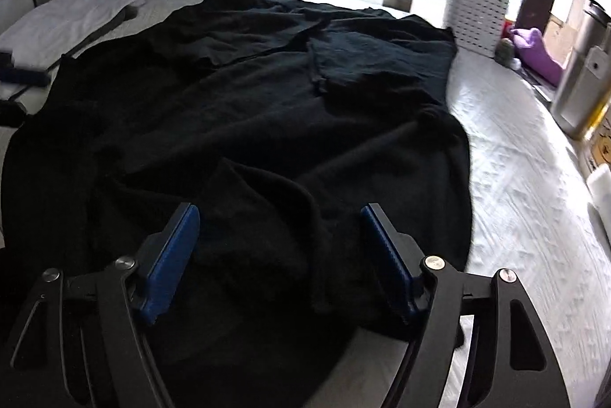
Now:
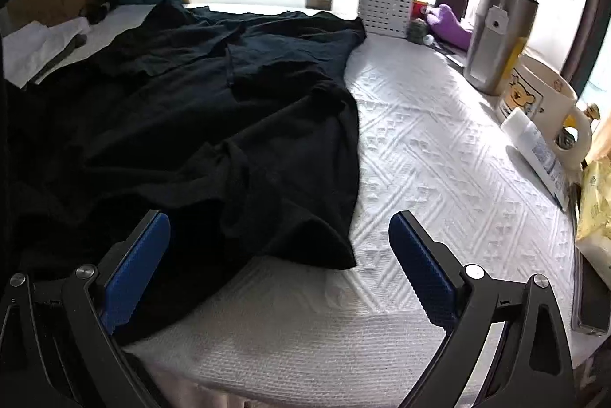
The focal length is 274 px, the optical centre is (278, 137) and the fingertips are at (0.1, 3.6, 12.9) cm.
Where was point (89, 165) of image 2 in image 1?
[129, 184]
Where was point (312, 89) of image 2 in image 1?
[420, 114]
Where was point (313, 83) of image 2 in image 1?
[420, 106]
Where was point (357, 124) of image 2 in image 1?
[469, 166]
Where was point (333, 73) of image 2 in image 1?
[437, 94]
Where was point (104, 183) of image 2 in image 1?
[150, 214]
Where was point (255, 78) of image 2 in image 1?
[353, 87]
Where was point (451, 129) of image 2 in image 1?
[546, 179]
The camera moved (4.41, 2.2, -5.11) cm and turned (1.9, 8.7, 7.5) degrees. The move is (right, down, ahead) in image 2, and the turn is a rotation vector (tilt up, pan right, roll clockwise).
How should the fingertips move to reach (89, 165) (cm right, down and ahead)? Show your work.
In image 1: (129, 184)
Lens distortion: noticeable, but triangulation still works here
Without the rotation = (129, 184) rotated by (-1.9, -8.7, -7.5) degrees = (78, 223)
Disparity in y = 223 - 165 = 58 px
Pixels from centre = 223 - 137 = 86 px
Depth = (focal length × move down - pixels from centre × move ahead) / disparity = (274 × 2.2 - 86 × (-5.11)) / 58 = (602.8 - (-439.46)) / 58 = 1042.26 / 58 = 18.0 cm
Right of the camera ≈ -15.1 cm
Down from the camera ≈ 2.2 cm
Offset = (right, down, depth) - fingertips = (-15.1, 2.2, 18.0) - (0.1, 3.6, 12.9) = (-15.2, -1.4, 5.1) cm
Is that point where the fingertips would close? no
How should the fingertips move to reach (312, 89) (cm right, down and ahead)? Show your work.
In image 1: (420, 114)
Lens distortion: too large to triangulate
Depth by eye ≈ 25.7 cm
Right of the camera = (x - centre x) × depth / focal length = (312 - 278) × 25.7 / 274 = 3.2 cm
Down from the camera = (y - centre y) × depth / focal length = (89 - 137) × 25.7 / 274 = -4.5 cm
Offset = (right, down, depth) - fingertips = (3.2, -4.5, 25.7) - (0.1, 3.6, 12.9) = (3.1, -8.1, 12.8) cm
Is that point where the fingertips would close? no
